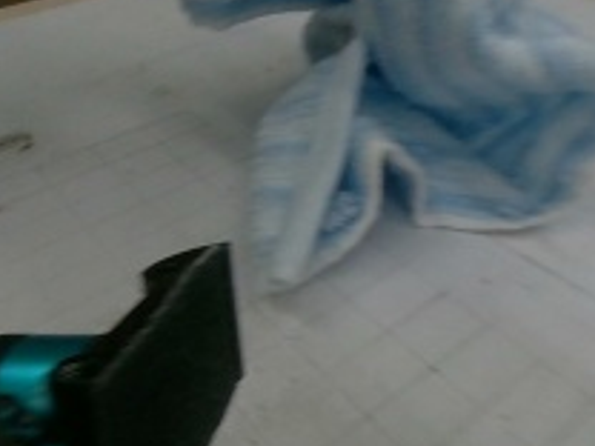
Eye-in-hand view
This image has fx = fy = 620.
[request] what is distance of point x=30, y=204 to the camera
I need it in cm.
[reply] Roughly 27.0 cm.
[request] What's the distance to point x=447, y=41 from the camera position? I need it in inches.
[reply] Roughly 7.9 in from the viewpoint.
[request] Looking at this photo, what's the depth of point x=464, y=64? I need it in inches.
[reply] 7.9 in or so.
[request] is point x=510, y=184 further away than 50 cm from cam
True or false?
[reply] False
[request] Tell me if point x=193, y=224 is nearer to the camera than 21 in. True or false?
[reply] True
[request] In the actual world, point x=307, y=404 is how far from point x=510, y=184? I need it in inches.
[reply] The distance is about 4.5 in.
